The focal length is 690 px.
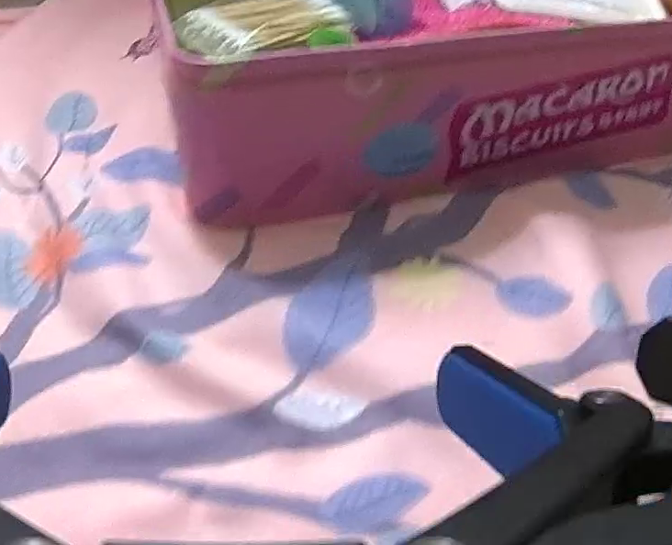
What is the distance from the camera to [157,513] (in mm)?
174

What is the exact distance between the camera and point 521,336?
0.221 metres

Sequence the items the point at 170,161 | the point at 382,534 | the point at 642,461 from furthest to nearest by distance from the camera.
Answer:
the point at 170,161 → the point at 382,534 → the point at 642,461

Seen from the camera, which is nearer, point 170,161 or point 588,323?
point 588,323

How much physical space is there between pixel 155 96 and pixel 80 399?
184 millimetres

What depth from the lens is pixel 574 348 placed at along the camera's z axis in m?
0.211

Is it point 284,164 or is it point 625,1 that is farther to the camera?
point 625,1

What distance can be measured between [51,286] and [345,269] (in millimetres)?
105

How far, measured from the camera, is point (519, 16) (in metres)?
0.322

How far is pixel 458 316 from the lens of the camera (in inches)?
8.88

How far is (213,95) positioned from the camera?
217mm

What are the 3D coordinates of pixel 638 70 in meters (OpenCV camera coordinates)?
(0.126, -0.078, 0.252)

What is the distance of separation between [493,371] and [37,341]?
154mm

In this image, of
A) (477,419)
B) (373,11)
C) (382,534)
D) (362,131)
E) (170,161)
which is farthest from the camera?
(373,11)

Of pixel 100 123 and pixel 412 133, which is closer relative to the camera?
pixel 412 133

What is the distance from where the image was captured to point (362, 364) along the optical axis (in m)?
0.210

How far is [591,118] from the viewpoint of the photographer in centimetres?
26.4

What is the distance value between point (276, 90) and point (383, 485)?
0.421 ft

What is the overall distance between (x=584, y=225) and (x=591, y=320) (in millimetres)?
49

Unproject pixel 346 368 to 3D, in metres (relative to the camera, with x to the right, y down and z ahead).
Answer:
(0.004, 0.029, 0.209)

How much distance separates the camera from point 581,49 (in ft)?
0.780

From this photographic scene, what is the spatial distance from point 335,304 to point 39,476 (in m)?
0.108

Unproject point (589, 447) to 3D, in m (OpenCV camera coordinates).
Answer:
(0.034, 0.024, 0.086)
